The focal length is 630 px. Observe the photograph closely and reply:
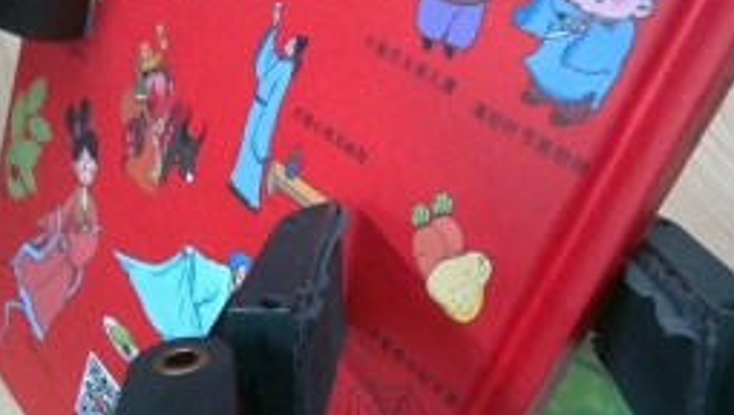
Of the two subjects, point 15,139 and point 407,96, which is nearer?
point 407,96

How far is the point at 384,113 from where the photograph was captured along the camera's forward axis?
90 millimetres

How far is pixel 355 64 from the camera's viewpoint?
9.3cm

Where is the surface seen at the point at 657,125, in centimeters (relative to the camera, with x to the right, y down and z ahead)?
(3.2, -0.9, 6.7)

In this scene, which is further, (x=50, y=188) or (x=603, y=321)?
(x=50, y=188)

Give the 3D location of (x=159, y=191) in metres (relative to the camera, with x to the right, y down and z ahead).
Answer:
(-0.047, -0.004, 0.148)

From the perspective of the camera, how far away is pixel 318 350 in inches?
2.99

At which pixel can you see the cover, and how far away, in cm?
(384, 38), 9.0 cm

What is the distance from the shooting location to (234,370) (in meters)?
0.064

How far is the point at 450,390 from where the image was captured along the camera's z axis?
0.280ft

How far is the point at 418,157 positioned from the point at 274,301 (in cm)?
3.0

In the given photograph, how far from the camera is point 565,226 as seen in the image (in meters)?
0.073

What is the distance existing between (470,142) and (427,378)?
0.034 m

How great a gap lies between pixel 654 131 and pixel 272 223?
0.065m

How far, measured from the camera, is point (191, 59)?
13.1cm

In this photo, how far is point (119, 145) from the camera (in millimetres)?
158

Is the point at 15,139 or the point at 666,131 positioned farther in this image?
the point at 15,139
